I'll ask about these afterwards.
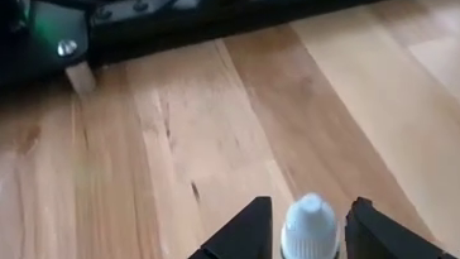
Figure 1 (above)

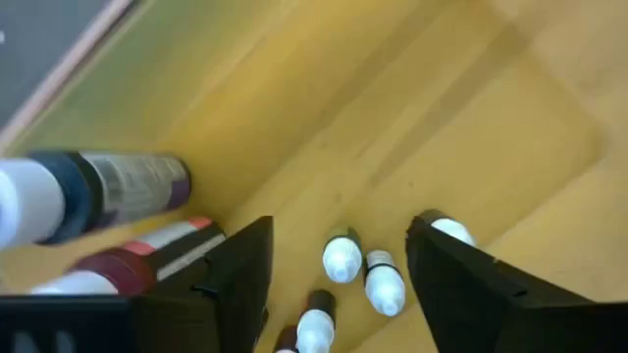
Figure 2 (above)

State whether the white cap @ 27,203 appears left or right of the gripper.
Left

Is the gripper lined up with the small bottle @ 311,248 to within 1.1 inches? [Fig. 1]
Yes

